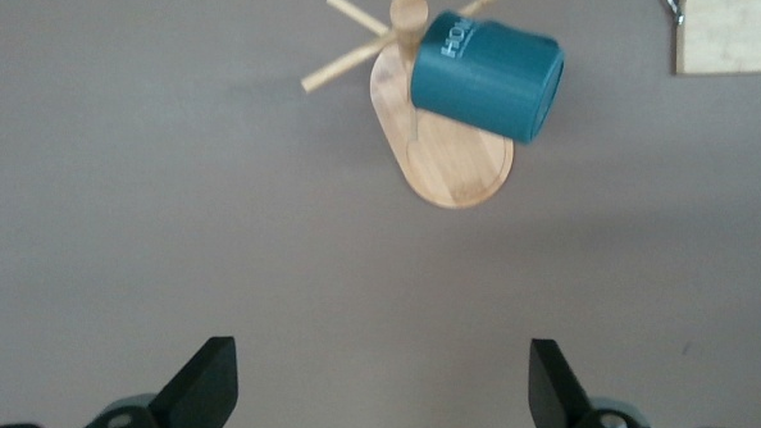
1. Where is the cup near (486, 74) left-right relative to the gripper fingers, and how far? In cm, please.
right by 6.1 cm
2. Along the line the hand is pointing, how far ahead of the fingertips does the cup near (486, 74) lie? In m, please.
0.200 m
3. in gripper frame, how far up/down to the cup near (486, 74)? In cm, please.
up by 12.1 cm
